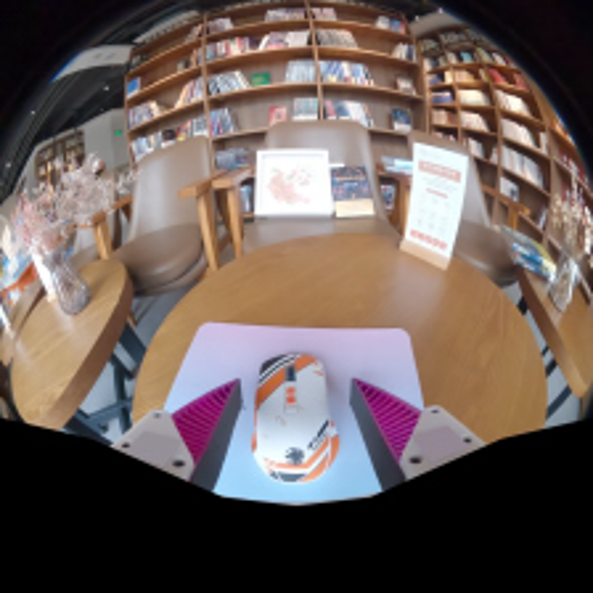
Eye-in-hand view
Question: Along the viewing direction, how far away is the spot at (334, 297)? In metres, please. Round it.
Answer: About 0.32 metres from the camera.

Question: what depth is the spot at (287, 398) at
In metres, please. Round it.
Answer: Estimated at 0.17 metres.

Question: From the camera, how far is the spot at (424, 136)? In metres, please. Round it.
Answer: I'd estimate 0.74 metres.

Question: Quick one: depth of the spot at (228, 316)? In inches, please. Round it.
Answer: 12 inches or so.

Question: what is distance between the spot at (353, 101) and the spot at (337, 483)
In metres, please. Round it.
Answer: Just about 2.15 metres.

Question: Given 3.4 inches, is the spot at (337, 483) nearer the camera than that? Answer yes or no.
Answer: no

